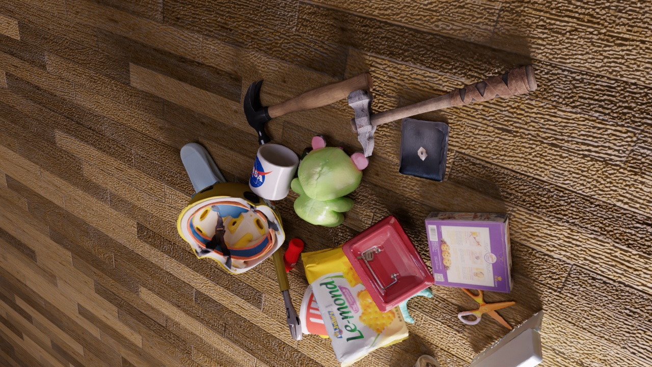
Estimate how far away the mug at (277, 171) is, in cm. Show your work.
Edge pixels: (282, 145), (264, 199)
Actual span ≈ 12.6 cm
Span in pixels = √((282 - 264)² + (199 - 145)²) = 57 px
Focal length ≈ 470 px
Distance from the camera = focal length · actual span / span in pixels = 470 · 12.6 / 57 = 103.9 cm
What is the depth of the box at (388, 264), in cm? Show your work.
Edge pixels: (367, 228), (409, 298)
Actual span ≈ 16.0 cm
Span in pixels = √((409 - 367)² + (298 - 228)²) = 82 px
Distance from the camera = focal length · actual span / span in pixels = 470 · 16.0 / 82 = 91.7 cm
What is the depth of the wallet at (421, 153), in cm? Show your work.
Edge pixels: (424, 120), (424, 178)
Actual span ≈ 10.8 cm
Span in pixels = 178 - 120 = 58 px
Distance from the camera = focal length · actual span / span in pixels = 470 · 10.8 / 58 = 87.5 cm
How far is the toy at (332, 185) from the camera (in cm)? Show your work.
Edge pixels: (340, 147), (309, 223)
Actual span ≈ 17.0 cm
Span in pixels = √((340 - 309)² + (223 - 147)²) = 82 px
Distance from the camera = focal length · actual span / span in pixels = 470 · 17.0 / 82 = 97.4 cm
